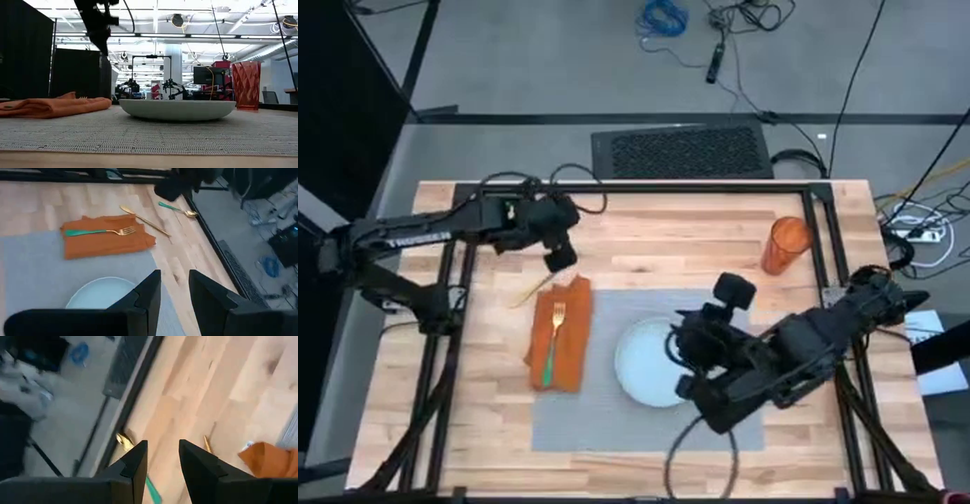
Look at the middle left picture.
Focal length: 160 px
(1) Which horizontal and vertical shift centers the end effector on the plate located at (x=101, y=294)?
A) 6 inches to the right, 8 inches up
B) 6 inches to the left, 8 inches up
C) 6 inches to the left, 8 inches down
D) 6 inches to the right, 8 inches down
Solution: C) 6 inches to the left, 8 inches down
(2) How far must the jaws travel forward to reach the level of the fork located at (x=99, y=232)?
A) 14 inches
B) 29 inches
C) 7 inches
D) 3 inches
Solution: A) 14 inches
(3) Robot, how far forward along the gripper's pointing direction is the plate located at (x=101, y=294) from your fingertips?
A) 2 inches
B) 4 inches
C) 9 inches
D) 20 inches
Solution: C) 9 inches
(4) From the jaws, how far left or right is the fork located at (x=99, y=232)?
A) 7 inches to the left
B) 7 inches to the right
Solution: A) 7 inches to the left
